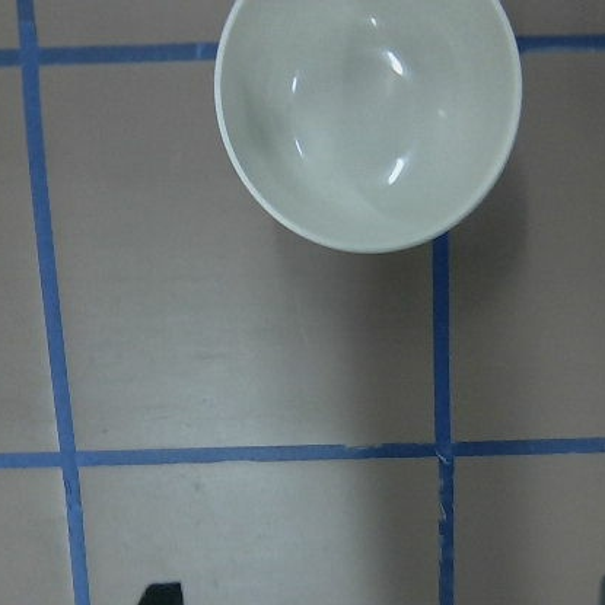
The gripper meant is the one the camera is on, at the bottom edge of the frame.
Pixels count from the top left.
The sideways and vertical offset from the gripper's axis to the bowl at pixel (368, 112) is 5 mm right and 170 mm up.
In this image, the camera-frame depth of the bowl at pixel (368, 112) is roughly 398 mm.
